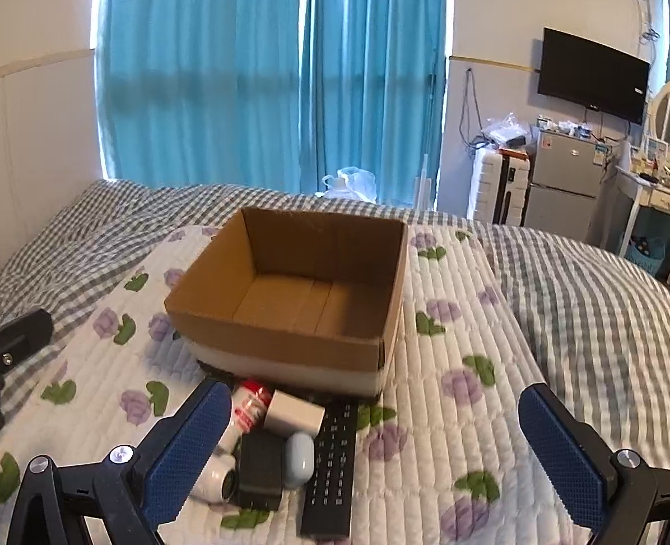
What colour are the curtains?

The curtains are turquoise blue.

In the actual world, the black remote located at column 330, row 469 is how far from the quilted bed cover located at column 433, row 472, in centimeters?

About 9.3 cm

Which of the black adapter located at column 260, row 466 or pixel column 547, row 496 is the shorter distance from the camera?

Pixel column 547, row 496

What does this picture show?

A gripper is held over a bed where an open cardboard box sits behind a group of small objects, with curtains, a suitcase, a fridge and a television in the background.

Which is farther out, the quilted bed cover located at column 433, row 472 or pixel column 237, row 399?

Pixel column 237, row 399

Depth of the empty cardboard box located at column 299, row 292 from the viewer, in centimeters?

About 47.4 cm

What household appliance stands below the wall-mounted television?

A small grey fridge stands below the television.

